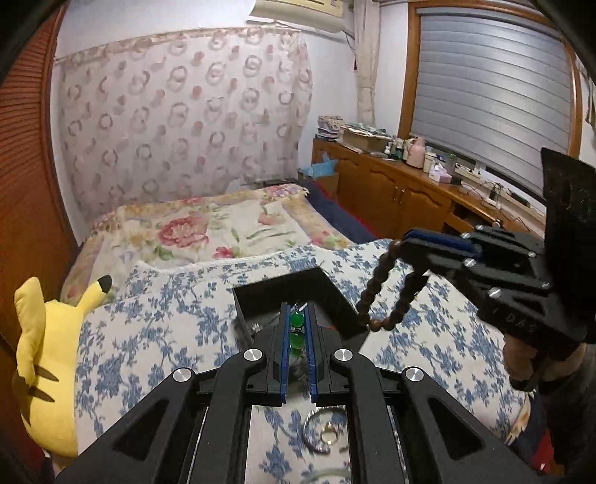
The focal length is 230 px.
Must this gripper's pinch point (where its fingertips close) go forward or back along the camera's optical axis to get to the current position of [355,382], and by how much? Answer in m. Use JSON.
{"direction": "back", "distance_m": 0.067}

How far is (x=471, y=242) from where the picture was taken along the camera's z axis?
0.13 m

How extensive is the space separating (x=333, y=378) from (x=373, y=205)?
5.752 ft

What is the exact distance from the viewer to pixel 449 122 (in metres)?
1.29

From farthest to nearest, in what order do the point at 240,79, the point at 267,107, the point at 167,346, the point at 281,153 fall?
the point at 281,153
the point at 267,107
the point at 240,79
the point at 167,346

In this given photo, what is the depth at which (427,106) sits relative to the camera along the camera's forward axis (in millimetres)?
1401

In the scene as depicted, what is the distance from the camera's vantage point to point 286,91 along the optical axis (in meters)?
1.70

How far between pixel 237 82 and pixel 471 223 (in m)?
2.03

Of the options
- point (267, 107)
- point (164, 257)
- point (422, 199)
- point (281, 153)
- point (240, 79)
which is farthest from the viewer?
point (281, 153)

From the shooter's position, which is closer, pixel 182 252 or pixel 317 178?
pixel 182 252

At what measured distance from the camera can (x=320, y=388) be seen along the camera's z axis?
0.219 feet

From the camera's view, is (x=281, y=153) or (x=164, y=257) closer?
(x=164, y=257)

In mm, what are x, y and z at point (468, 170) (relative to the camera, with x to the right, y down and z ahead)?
(1267, -614, 1276)

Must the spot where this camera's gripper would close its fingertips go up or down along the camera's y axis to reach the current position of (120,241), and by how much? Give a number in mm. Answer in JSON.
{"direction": "up", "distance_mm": 90}

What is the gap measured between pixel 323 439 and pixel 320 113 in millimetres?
2454

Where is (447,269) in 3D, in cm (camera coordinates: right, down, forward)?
(8.9, 1.0, 11.6)

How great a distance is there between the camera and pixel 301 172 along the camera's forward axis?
201.2 centimetres

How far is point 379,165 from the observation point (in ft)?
5.03

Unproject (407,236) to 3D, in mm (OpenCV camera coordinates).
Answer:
(75, -11, 144)

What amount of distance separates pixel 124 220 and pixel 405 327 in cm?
130.2

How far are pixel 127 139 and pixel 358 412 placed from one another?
210.8 centimetres

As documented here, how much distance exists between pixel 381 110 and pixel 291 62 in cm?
95.1

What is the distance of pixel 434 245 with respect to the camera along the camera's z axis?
0.13m

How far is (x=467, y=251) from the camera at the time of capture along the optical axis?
119mm

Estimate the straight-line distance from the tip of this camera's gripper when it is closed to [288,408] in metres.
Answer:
0.16

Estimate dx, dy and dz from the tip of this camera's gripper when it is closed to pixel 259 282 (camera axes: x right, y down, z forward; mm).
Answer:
(-49, 3, 166)
